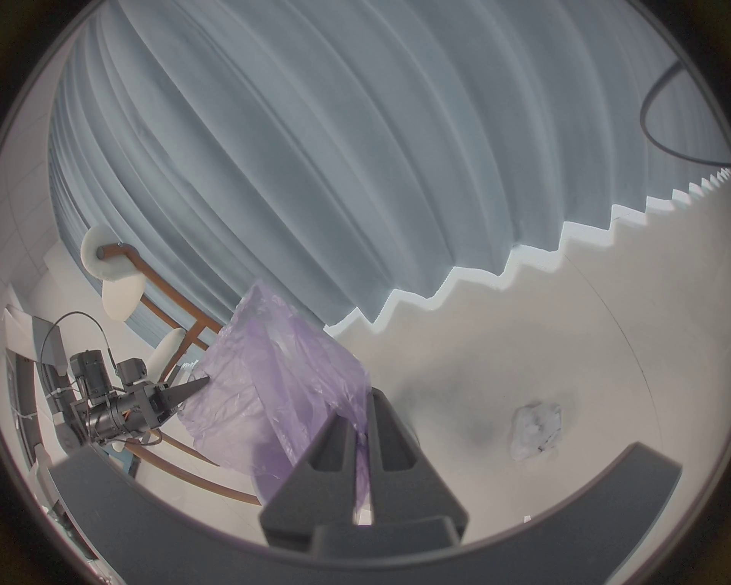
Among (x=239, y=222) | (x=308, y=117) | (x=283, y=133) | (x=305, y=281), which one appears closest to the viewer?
(x=308, y=117)

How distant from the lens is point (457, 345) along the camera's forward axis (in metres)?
0.442

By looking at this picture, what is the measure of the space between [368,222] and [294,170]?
0.231 meters

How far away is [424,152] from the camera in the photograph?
0.359 m

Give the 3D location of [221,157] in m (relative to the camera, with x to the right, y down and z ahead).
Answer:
(-0.403, -0.383, 0.404)

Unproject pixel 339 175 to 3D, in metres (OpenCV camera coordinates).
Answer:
(-0.059, -0.271, 0.406)

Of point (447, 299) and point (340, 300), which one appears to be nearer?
point (447, 299)

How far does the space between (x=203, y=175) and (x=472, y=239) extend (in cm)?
74.3

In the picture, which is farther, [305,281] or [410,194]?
[305,281]

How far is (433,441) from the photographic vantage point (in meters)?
0.323

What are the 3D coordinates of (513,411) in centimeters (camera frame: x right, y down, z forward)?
(27.3, 21.3, 27.5)

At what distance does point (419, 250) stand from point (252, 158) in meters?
0.462

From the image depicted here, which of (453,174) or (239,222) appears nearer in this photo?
(453,174)

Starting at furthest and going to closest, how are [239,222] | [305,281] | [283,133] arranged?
[305,281], [239,222], [283,133]

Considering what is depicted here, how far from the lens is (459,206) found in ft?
1.334

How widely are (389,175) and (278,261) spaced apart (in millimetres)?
395

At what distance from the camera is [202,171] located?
1.272 ft

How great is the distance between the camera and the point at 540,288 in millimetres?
394

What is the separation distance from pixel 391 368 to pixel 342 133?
0.555 m

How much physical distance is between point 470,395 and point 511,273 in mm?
351

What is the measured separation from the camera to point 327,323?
2.402 ft

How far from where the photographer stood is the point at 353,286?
568 mm

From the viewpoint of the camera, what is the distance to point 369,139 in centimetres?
35.2
